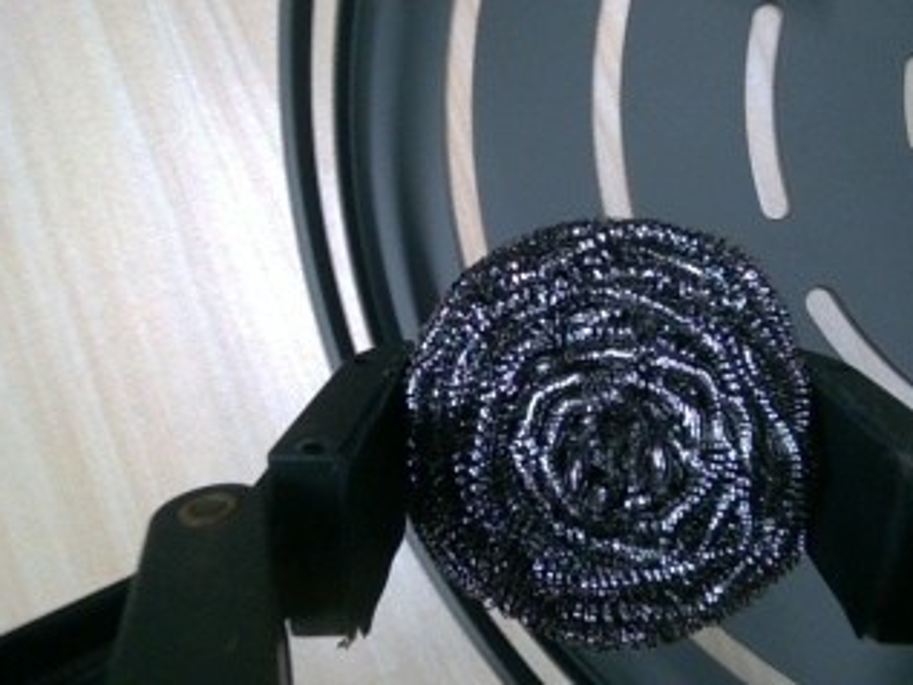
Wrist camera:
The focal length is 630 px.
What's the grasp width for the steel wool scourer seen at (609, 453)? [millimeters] 45
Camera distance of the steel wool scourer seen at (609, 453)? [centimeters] 6.6
